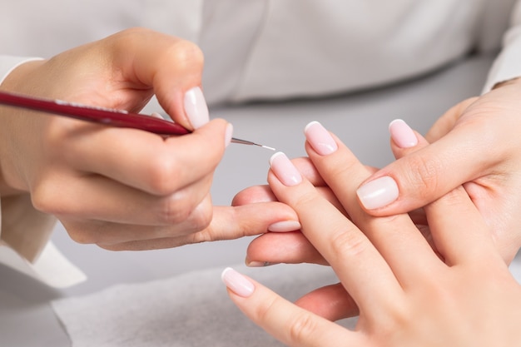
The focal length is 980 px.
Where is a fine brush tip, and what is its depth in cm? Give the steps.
Location: (250, 143)
Endpoints: (231, 139), (274, 149)
Size in the image = sqrt((274 - 231)**2 + (149 - 139)**2) = 44 px
Actual size ~ 1.6 cm
Depth = focal length * actual size / size in the image = 980 * 1.6 / 44 = 35.6 cm
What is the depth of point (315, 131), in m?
0.398
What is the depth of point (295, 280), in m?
0.408
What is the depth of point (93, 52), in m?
0.338
